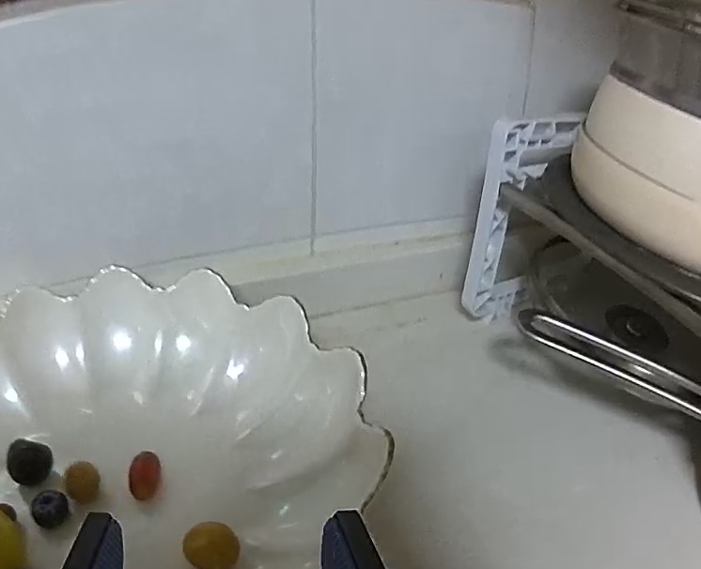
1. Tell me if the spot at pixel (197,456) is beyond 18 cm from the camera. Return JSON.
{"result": true}
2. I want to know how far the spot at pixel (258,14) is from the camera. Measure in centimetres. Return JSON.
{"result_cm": 33.1}
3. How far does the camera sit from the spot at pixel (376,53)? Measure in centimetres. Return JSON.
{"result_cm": 37.9}
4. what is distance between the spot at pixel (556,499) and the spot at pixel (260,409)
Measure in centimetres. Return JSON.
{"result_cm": 19.2}
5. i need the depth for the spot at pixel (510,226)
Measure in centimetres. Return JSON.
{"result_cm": 42.0}
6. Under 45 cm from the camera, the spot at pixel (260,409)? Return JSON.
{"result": true}
